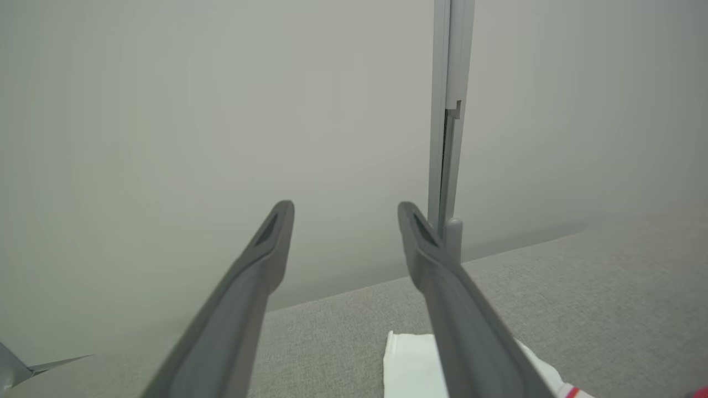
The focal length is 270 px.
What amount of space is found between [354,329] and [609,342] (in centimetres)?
22.1

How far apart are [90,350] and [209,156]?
55.4 cm

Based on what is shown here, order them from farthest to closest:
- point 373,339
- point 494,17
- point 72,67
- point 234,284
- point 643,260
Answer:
point 494,17 → point 72,67 → point 643,260 → point 373,339 → point 234,284

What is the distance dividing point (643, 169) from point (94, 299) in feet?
4.278

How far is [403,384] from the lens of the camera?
0.691ft

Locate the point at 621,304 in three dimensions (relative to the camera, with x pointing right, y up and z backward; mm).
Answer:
(258, -108, -247)

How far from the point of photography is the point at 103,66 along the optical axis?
1.183 feet

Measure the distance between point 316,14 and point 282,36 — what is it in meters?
0.058

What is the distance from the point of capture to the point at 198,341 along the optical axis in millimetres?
58

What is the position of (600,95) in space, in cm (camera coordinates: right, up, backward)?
(51.5, 20.4, -54.1)

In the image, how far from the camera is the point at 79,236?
1.501 ft

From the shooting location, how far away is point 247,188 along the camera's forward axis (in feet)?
1.588

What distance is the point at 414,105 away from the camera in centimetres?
48.0

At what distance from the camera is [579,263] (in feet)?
1.014

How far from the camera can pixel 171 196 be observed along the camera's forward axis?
1.516 ft

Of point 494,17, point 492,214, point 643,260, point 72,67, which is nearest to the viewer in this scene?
point 643,260

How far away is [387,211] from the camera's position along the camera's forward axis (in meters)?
0.568

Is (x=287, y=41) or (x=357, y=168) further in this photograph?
(x=357, y=168)

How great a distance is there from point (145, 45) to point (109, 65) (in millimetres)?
60

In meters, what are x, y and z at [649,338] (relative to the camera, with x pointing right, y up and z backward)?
(0.252, -0.124, -0.213)

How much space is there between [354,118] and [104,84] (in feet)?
1.225

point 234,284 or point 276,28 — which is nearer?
point 234,284

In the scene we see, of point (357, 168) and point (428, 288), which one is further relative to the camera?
point (357, 168)
